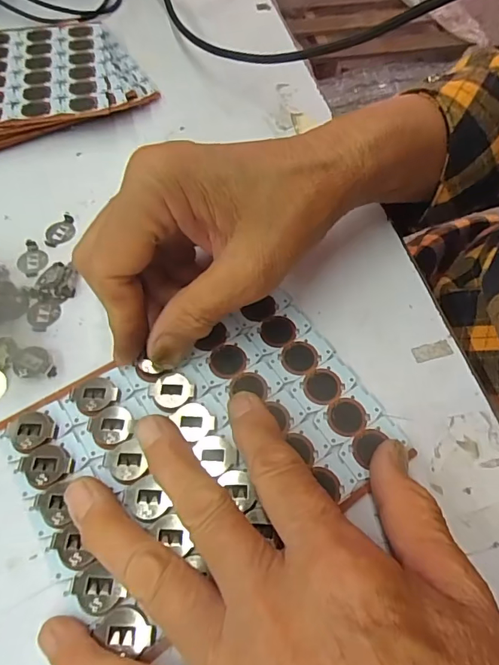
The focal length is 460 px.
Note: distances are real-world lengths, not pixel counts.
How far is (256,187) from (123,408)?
0.11 meters

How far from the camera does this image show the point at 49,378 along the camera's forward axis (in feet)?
0.72

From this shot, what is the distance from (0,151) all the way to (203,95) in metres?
0.14

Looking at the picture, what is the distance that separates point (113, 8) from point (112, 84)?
132mm

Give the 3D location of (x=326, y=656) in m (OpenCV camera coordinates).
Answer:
(0.020, 0.083, 0.116)

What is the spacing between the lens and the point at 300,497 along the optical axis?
0.15 meters

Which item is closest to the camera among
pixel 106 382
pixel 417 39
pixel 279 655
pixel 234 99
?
pixel 279 655

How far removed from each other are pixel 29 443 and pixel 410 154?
21.7cm

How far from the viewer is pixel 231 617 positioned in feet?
0.44

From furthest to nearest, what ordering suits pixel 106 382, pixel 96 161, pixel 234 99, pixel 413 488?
pixel 234 99 > pixel 96 161 > pixel 106 382 > pixel 413 488

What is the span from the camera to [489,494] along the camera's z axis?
0.631 feet

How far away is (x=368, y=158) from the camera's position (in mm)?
199

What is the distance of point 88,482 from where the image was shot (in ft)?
0.60

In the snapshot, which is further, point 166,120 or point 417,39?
point 417,39

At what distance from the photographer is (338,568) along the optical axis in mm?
124

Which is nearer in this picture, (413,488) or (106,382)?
(413,488)

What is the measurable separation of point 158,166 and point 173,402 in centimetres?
10.1

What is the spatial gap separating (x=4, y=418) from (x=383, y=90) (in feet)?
5.76

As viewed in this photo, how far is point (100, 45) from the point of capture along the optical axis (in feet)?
1.11

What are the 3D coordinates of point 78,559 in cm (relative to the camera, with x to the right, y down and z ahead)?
(-6.5, 8.7, 17.6)

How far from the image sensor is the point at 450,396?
215 millimetres

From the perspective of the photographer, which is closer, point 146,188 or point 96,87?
point 146,188

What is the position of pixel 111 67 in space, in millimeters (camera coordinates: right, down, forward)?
(-98, -190, 329)
